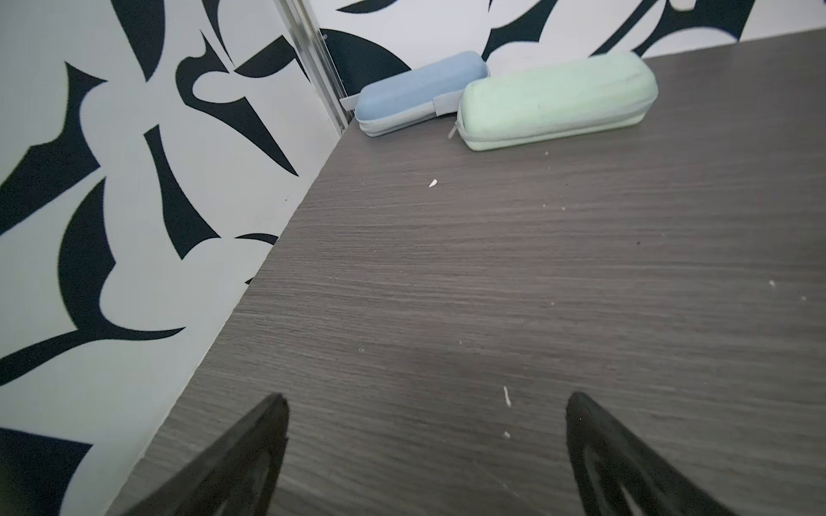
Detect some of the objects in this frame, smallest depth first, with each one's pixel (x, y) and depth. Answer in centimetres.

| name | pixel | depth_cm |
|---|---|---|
| light green pencil case | [605, 92] | 25.3 |
| blue pencil case | [410, 97] | 36.6 |

